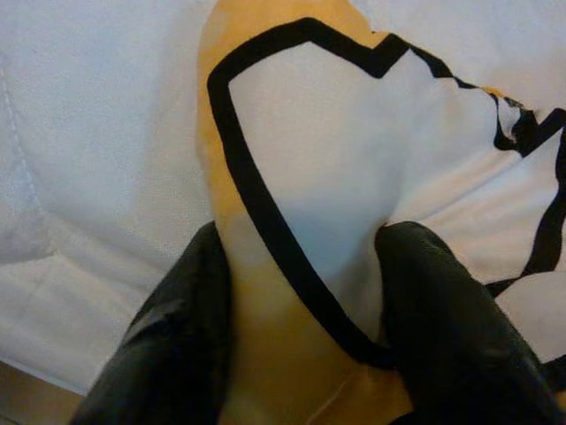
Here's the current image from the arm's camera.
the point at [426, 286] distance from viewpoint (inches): 2.7
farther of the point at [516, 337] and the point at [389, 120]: point at [389, 120]
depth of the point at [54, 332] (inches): 3.8
